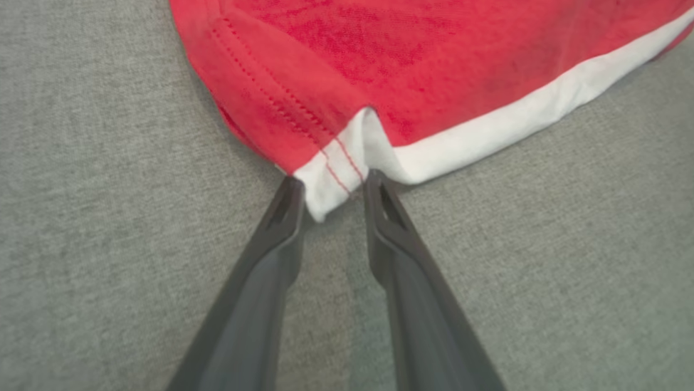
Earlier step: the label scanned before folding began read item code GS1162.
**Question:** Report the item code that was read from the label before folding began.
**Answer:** The item code read from the label was GS1162.

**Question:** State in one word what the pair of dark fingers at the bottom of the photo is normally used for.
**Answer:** Gripping

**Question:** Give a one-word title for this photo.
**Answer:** Fabric

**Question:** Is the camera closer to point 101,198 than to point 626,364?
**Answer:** Yep.

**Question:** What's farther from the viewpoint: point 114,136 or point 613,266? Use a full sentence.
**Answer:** Of point 114,136 and point 613,266, the one sitting further away is point 613,266.

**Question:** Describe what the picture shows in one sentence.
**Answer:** Two dark gripper fingers are positioned at the corner of a piece of red cloth with a white border, lying on a grey textured surface.

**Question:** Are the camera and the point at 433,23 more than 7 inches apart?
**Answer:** Nope.

